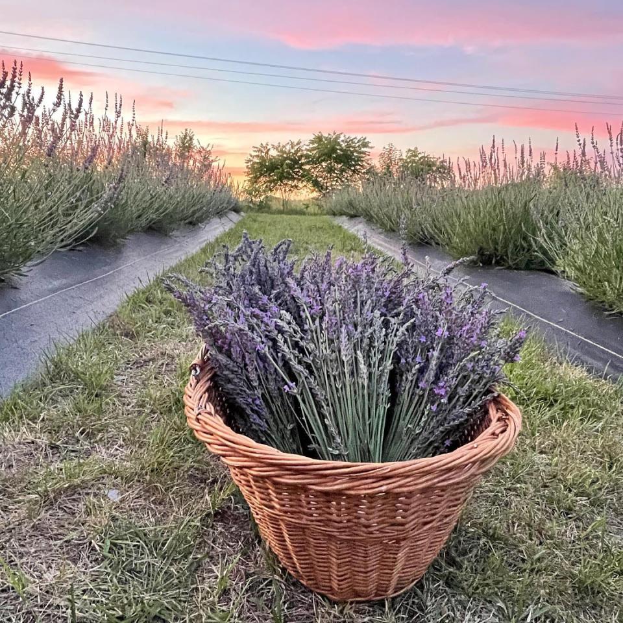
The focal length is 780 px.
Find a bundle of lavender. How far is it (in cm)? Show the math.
Pixel: (346, 353)
Edges: (167, 285), (504, 381)
Span in the image = sqrt((504 - 167)^2 + (381 - 285)^2) = 350 px
Physical span: about 46.9 cm
Depth = focal length * physical span / span in the image = 780 * 46.9 / 350 = 104.5 cm
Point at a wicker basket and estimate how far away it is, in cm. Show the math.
Pixel: (350, 500)
Edges: (195, 432), (457, 518)
Span in the image = sqrt((457 - 195)^2 + (518 - 432)^2) = 276 px
Physical span: about 32.7 cm
Depth = focal length * physical span / span in the image = 780 * 32.7 / 276 = 92.4 cm
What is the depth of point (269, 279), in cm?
116.9
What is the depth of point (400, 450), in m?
1.020
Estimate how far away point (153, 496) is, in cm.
122.1
